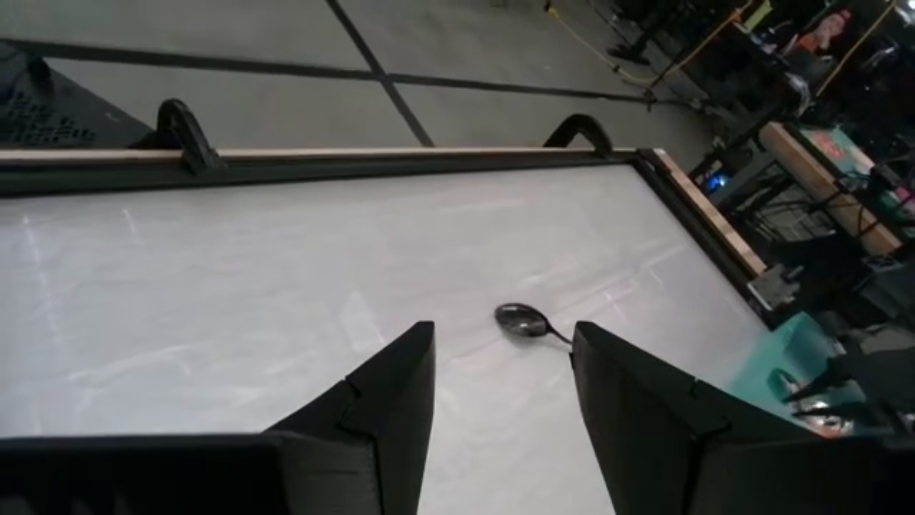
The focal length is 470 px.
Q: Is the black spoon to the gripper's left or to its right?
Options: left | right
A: right
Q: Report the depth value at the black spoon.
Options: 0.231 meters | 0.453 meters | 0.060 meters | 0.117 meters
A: 0.453 meters
